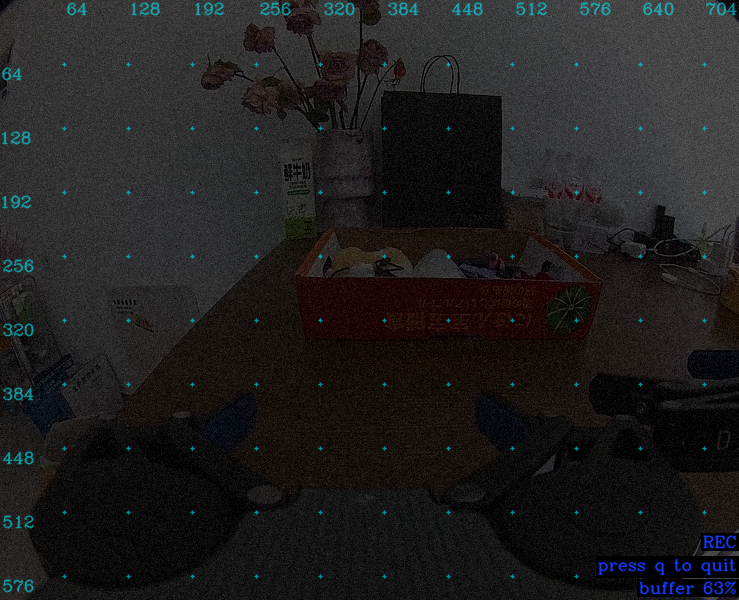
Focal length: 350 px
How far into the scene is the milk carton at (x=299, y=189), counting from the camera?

Approx. 729 mm.

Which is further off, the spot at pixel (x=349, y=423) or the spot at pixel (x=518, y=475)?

The spot at pixel (x=349, y=423).

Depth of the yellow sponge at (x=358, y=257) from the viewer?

Approx. 436 mm.

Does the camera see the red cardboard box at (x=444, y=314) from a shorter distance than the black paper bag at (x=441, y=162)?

Yes.

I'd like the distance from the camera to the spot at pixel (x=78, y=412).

Approx. 941 mm.

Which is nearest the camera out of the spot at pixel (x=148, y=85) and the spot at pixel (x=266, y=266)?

The spot at pixel (x=266, y=266).

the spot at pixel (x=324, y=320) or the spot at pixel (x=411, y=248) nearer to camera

The spot at pixel (x=324, y=320).

